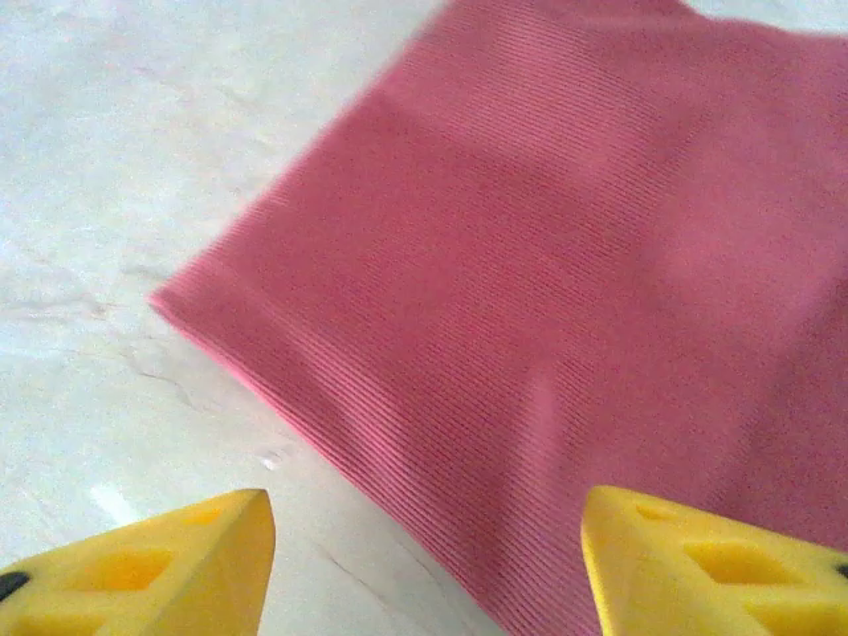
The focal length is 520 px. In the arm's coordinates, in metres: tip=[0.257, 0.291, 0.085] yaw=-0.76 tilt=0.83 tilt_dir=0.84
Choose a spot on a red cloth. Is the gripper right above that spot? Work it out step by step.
Red cloth: at (546, 274)
Where the gripper would land: (431, 518)
Error right in the image ≈ 0.039 m
Error up in the image ≈ 0.074 m
Image right, in the arm's axes = (cos(yaw), sin(yaw)) = (cos(-0.76), sin(-0.76)) = (0.725, -0.689)
Image up, in the arm's axes = (-sin(yaw), cos(yaw)) = (0.689, 0.725)
Move = error right × image right + error up × image up = 0.039 × (0.725, -0.689) + 0.074 × (0.689, 0.725) = (0.079, 0.027) m
Goal = tip + move = (0.257, 0.291) + (0.079, 0.027) = (0.336, 0.318) m
Distance to move = √(0.079² + 0.027²) = 0.083 m
Lined up (within 0.02 m)? 0.083 ≥ 0.02, so no
